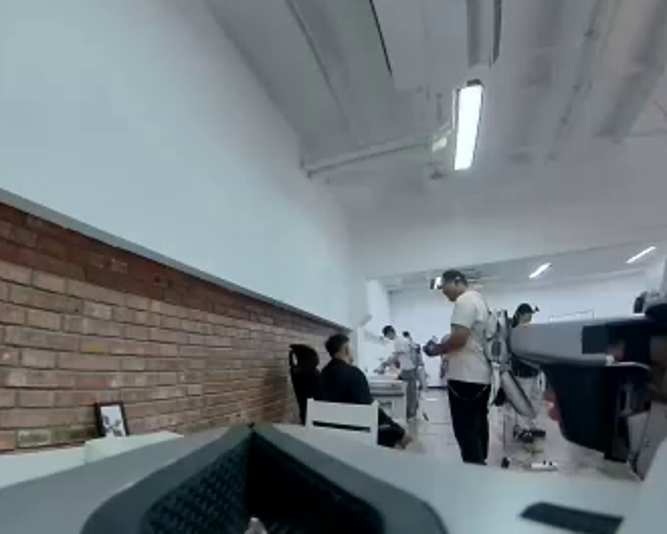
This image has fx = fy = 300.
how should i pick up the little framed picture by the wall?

by the frame's edges, gently

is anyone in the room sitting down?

yes, someone in dark clothes is sitting on the left side of the room.

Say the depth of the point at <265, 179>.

6.4 feet

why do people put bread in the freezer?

freezing keeps it from going stale or mouldy for much longer.

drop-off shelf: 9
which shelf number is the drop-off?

the drop-off is shelf 9.

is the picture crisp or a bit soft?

it's a bit soft and grainy, especially on the people further back.

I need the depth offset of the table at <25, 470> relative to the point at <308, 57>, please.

-5.4 feet

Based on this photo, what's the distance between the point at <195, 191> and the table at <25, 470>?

3.8 feet

